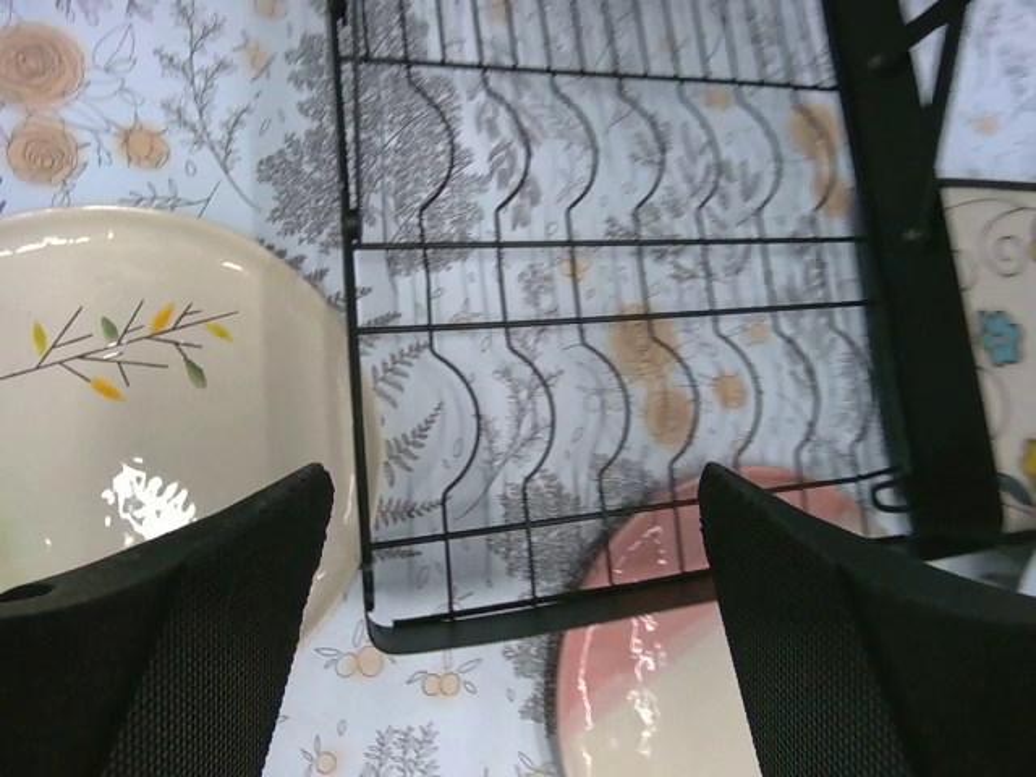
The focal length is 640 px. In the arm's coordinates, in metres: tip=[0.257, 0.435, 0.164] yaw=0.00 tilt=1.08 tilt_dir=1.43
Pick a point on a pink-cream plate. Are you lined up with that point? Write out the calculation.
Pink-cream plate: at (688, 695)
Where the gripper would land if lowered vertically: (431, 497)
Offset right in the picture ≈ 0.124 m
Offset up in the picture ≈ -0.091 m
Picture right, in the arm's axes = (cos(yaw), sin(yaw)) = (cos(0.00), sin(0.00)) = (1.000, 0.000)
Picture up, in the arm's axes = (-sin(yaw), cos(yaw)) = (0.000, 1.000)
Move = offset right * picture right + offset up * picture up = 0.124 * (1.000, 0.000) + (-0.091) * (0.000, 1.000) = (0.124, -0.091) m
Target = tip + move = (0.257, 0.435) + (0.124, -0.091) = (0.381, 0.344) m
Length of the move = sqrt(0.124^2 + (-0.091)^2) = 0.154 m
Lined up (within 0.02 m)? 0.154 >= 0.02, so no
